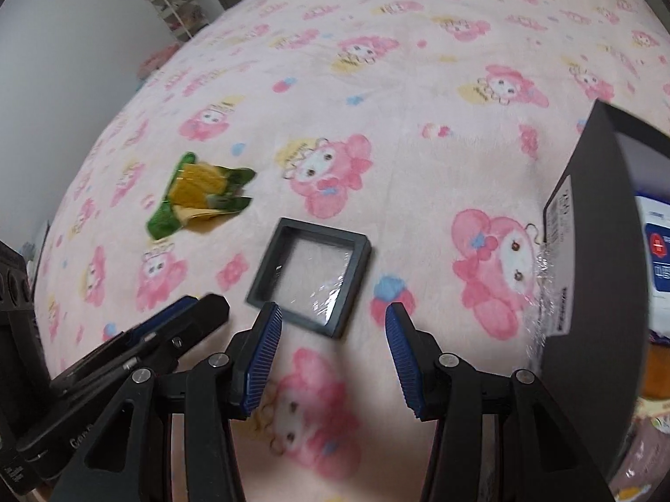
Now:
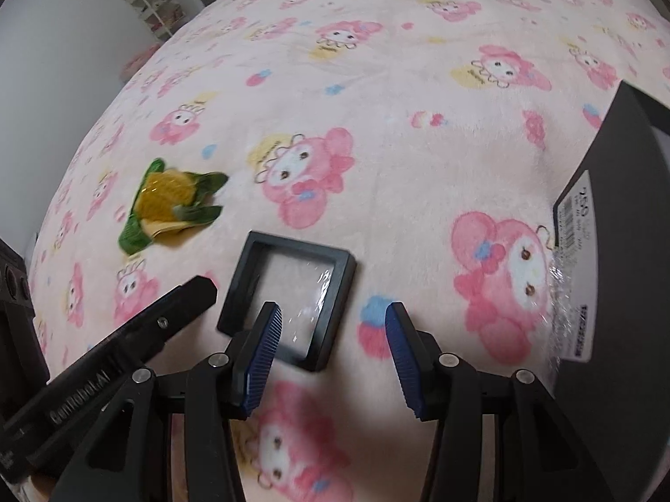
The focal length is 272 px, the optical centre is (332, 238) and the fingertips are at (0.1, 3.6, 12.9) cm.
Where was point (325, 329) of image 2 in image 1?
[343, 301]
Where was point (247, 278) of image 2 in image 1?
[275, 259]
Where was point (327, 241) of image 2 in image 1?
[347, 228]
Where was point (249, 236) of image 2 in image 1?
[280, 221]
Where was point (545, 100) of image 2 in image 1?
[541, 115]
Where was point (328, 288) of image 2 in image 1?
[347, 267]
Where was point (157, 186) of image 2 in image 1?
[192, 176]
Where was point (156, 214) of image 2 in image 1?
[190, 201]
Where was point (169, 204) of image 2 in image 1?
[203, 192]
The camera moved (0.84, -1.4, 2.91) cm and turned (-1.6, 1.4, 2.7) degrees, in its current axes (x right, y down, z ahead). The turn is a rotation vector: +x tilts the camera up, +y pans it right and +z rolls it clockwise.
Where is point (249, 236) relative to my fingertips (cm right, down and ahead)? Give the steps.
Same point in image 1: (280, 221)
Lens distortion: too large to triangulate
Depth by eye ≈ 16.9 cm
Right of the camera = (x - centre x) * depth / focal length = (249 - 332) * 16.9 / 272 = -5.2 cm
Down from the camera = (y - centre y) * depth / focal length = (236 - 238) * 16.9 / 272 = -0.1 cm
From the fingertips = (right, down, depth) - fingertips = (-5.2, -0.1, 16.9) - (0.1, 3.6, 12.9) = (-5.3, -3.7, 4.0) cm
If I closed now, would that point be between the fingertips? no
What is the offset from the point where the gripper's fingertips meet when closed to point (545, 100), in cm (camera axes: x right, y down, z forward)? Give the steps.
Same point in image 1: (541, 115)
Lens distortion: too large to triangulate
Depth by eye ≈ 15.3 cm
Right of the camera ≈ 18.0 cm
Down from the camera ≈ -11.6 cm
From the fingertips = (right, down, depth) - fingertips = (18.0, -11.6, 15.3) - (0.1, 3.6, 12.9) = (17.9, -15.2, 2.4) cm
If I closed now, would that point be between the fingertips? no
